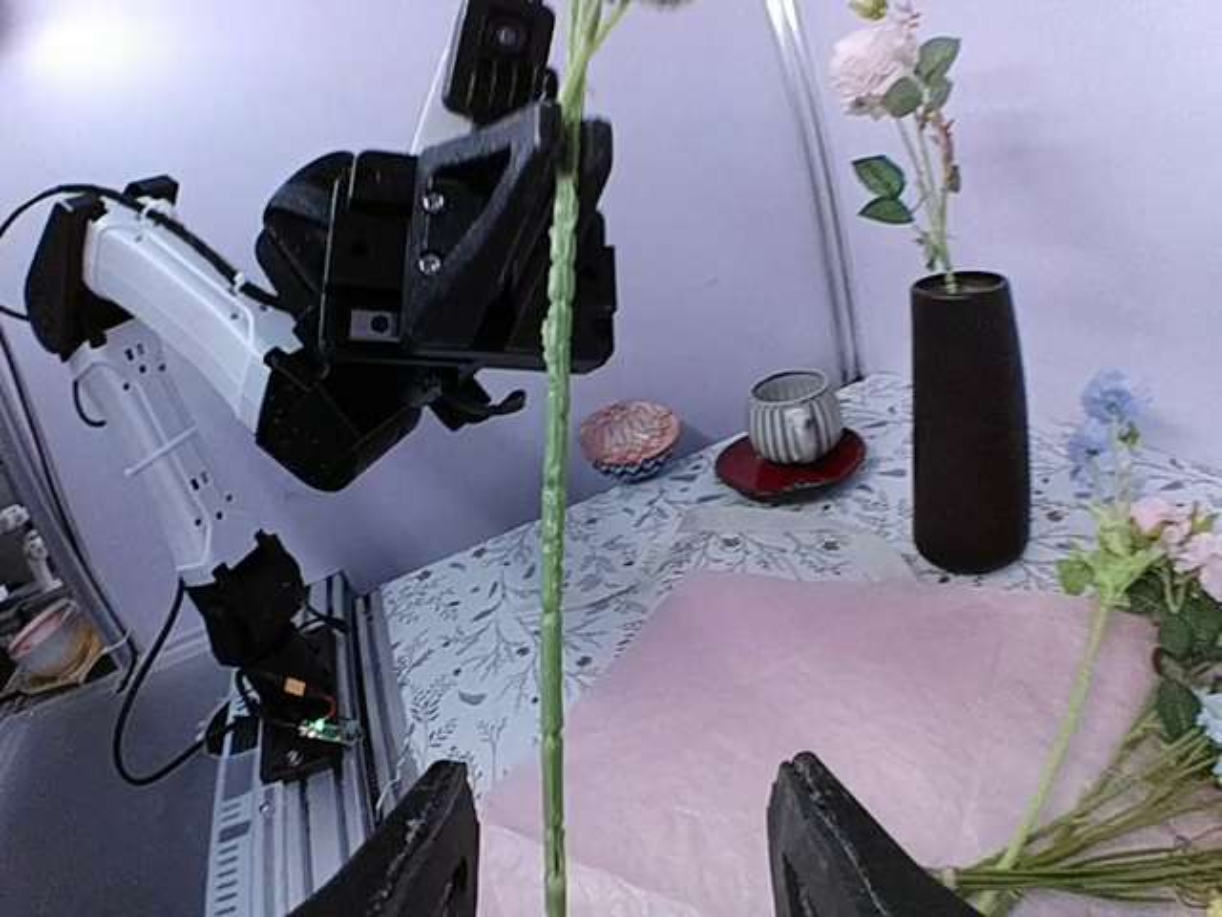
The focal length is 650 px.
Measured across, the mug comes to 0.09 m.
Of the mug and the small patterned bowl, the one sitting further away is the small patterned bowl.
